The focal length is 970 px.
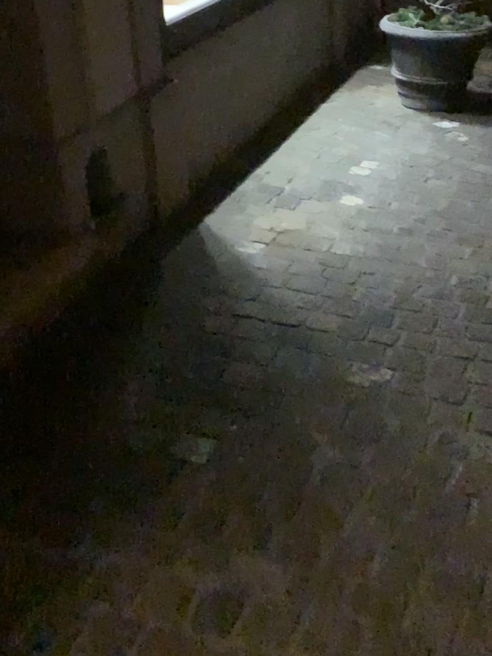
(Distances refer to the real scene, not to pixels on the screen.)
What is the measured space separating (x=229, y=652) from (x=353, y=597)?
258 mm

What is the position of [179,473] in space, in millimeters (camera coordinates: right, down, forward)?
(-146, 320, 2184)

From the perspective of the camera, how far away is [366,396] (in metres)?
2.43

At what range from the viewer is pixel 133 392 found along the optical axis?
2470mm

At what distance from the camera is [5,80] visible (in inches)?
107

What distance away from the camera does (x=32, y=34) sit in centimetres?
266

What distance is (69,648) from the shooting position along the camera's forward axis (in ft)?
5.77

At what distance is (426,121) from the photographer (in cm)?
461

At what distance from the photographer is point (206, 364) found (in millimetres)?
2576

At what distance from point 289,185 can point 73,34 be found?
1.25 m

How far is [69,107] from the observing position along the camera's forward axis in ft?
9.09

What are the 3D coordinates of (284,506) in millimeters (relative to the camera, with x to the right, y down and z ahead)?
(82, 374, 2077)

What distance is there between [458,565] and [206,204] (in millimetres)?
2054

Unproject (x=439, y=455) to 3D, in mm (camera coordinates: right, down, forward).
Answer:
(444, 292, 2218)

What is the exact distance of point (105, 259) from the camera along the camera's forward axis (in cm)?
308

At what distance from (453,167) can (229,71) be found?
1.03 metres

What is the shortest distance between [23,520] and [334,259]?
4.76ft
